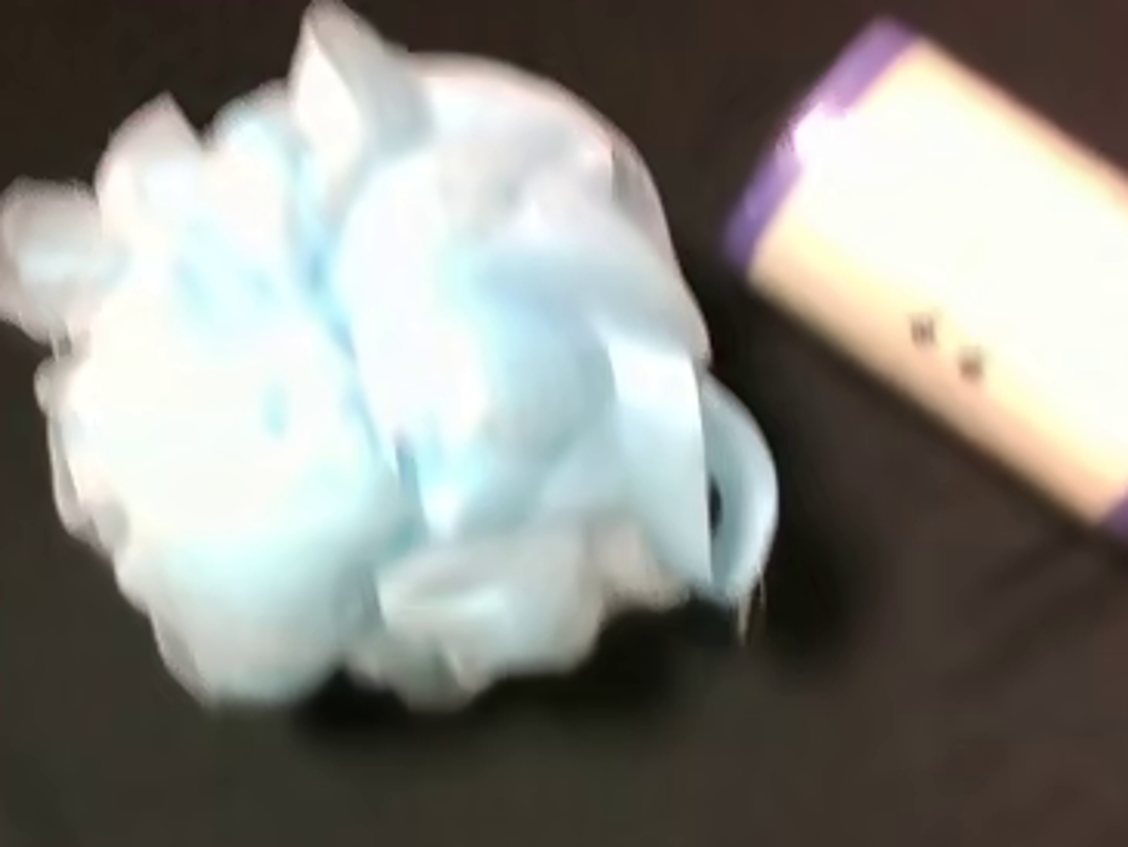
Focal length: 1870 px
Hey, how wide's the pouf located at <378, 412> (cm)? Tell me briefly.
Something like 13.8 centimeters.
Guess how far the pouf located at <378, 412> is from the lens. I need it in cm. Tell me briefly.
Roughly 36.4 centimeters.
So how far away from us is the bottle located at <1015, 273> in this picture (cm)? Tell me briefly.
The bottle located at <1015, 273> sits about 40.1 centimeters away.
